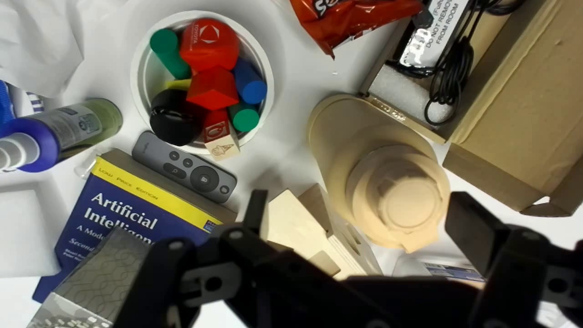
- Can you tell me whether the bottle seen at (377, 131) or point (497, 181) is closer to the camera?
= bottle seen at (377, 131)
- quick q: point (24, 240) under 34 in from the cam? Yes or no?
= Yes
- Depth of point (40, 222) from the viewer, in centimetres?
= 43.0
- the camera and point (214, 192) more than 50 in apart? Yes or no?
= No
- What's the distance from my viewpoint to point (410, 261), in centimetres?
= 52.1
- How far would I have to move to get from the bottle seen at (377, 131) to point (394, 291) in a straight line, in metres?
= 0.180
